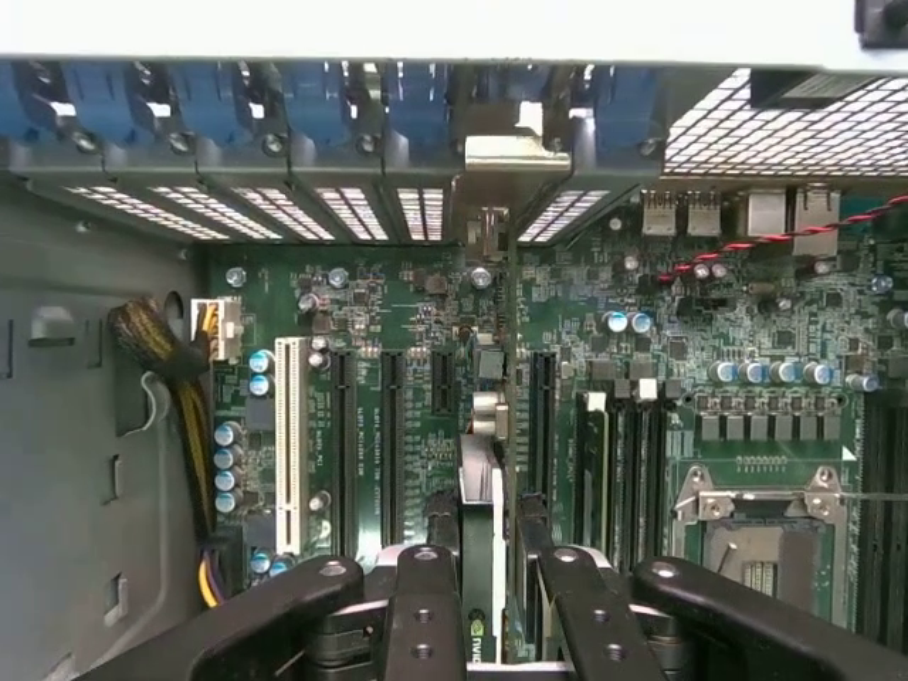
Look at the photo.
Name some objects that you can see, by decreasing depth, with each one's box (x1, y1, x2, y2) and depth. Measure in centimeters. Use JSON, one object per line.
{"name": "black PCIe slot", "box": [856, 393, 908, 653], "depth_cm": 23.7}
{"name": "black PCIe slot", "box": [331, 350, 359, 558], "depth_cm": 23.1}
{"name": "green motherboard", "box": [209, 207, 908, 627], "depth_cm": 23.0}
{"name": "blue capacitor", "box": [604, 311, 629, 333], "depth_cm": 22.7}
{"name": "blue capacitor", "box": [630, 312, 653, 335], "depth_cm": 22.7}
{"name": "blue capacitor", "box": [268, 555, 294, 577], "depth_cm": 22.7}
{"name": "blue capacitor", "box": [250, 550, 272, 576], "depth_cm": 22.7}
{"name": "black PCIe slot", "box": [529, 352, 556, 499], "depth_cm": 22.6}
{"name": "blue capacitor", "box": [214, 421, 241, 447], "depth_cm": 22.4}
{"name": "blue capacitor", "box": [214, 489, 243, 515], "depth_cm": 22.4}
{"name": "blue capacitor", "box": [214, 470, 238, 492], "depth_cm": 22.4}
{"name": "blue capacitor", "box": [213, 444, 241, 471], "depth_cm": 22.3}
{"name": "blue capacitor", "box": [248, 375, 272, 397], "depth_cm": 22.3}
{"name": "black PCIe slot", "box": [430, 350, 455, 416], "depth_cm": 22.3}
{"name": "blue capacitor", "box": [248, 349, 275, 373], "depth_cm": 22.3}
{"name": "black PCIe slot", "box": [380, 350, 406, 546], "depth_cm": 22.2}
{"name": "white PCI slot", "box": [275, 338, 309, 555], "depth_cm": 21.8}

